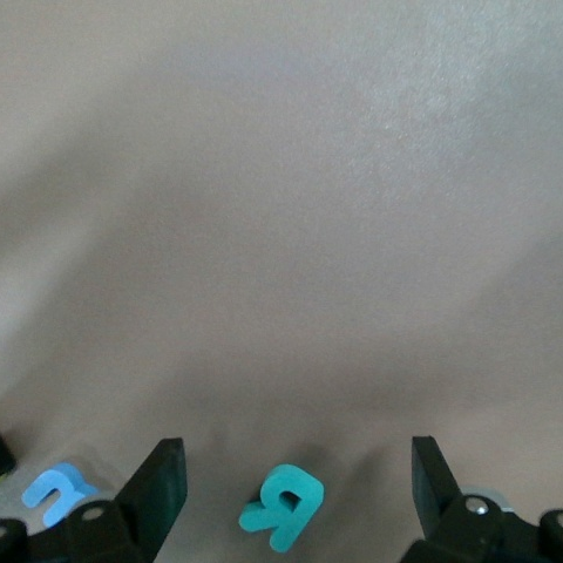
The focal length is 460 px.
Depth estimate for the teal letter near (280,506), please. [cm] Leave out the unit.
19.5
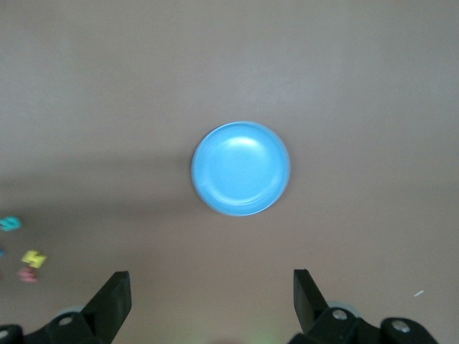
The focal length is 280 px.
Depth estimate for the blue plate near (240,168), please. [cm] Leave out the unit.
59.3
